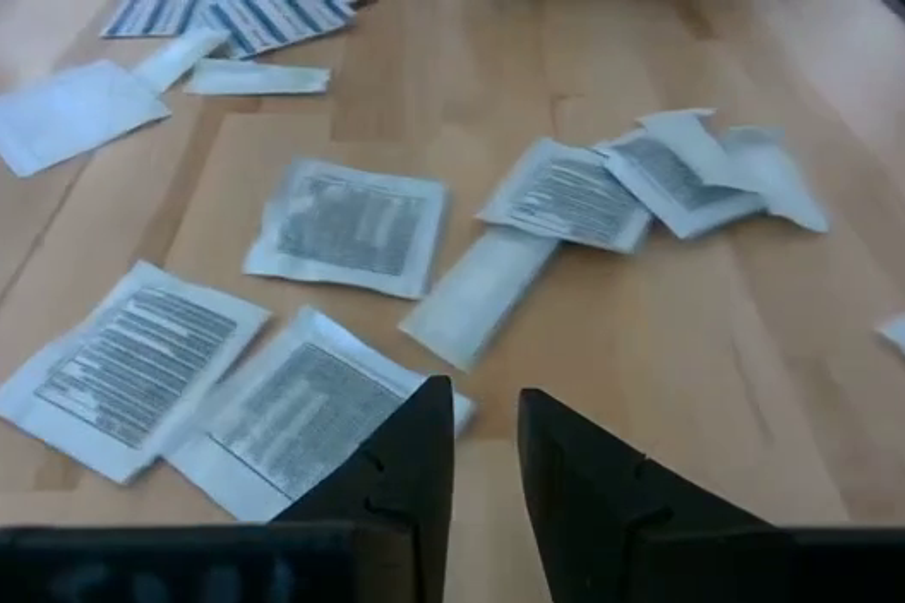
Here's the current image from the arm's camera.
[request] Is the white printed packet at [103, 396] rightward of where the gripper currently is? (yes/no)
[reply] No
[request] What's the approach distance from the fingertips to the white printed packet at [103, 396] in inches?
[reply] 1.1 in
